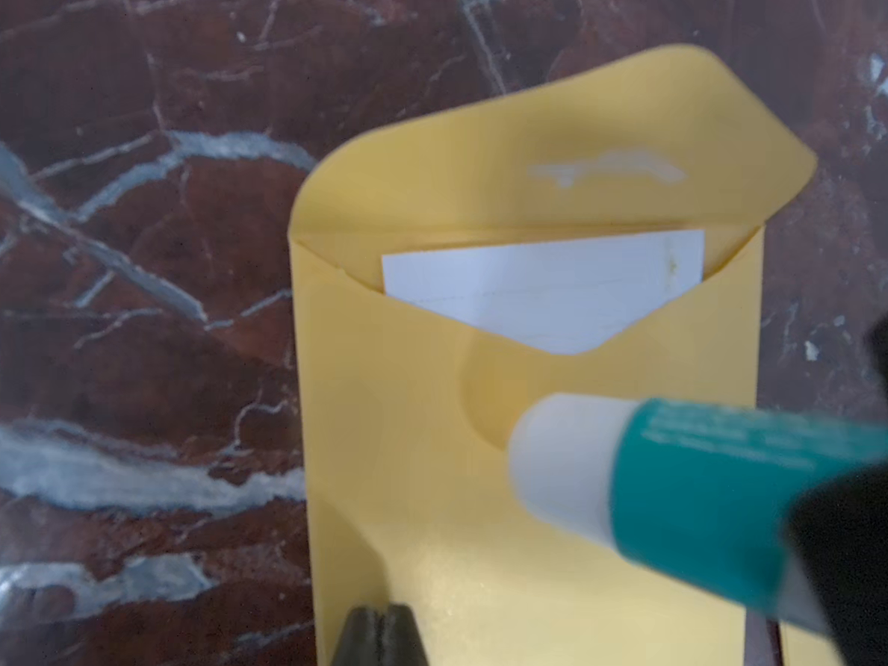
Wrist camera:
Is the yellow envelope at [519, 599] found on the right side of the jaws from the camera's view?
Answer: yes
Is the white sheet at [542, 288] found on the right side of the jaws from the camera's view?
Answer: yes
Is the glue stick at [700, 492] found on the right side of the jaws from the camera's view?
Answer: yes
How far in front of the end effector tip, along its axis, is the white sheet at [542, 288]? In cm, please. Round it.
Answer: 3cm
